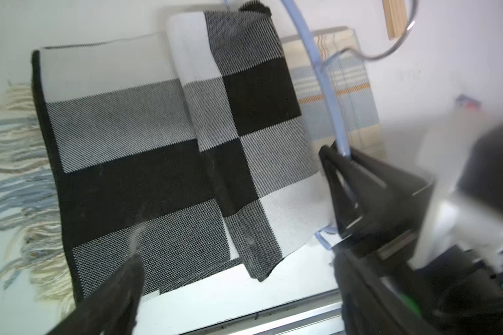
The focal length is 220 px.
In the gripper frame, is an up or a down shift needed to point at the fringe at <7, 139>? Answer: Down
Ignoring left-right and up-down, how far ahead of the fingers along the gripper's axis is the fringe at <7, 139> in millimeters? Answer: Around 175 millimeters
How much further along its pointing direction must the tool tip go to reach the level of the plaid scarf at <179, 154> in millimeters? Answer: Around 177 millimeters
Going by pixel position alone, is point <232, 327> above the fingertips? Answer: No
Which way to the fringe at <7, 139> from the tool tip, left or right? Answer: Left
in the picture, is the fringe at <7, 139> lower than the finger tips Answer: No
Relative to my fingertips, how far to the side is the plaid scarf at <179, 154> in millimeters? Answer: Left by 79 millimeters
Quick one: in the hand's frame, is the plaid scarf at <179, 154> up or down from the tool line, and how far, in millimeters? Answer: Down by 54 millimeters
